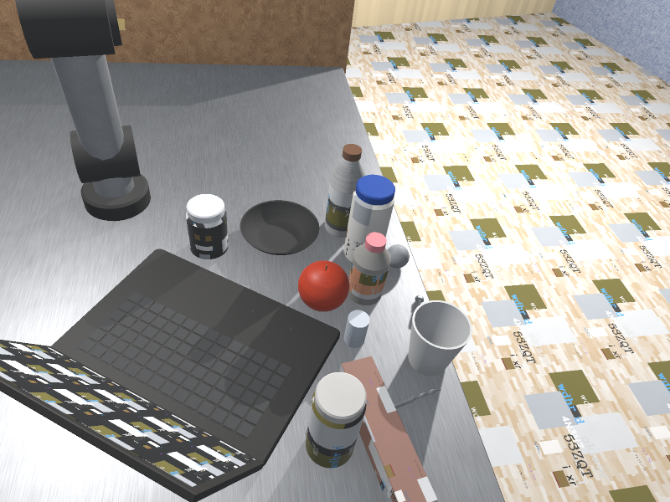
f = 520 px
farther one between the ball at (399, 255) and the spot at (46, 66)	the spot at (46, 66)
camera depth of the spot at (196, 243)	80.8 cm
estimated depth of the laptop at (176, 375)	67.4 cm
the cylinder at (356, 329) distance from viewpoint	71.6 cm
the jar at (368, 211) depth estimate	77.3 cm
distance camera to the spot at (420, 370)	72.4 cm
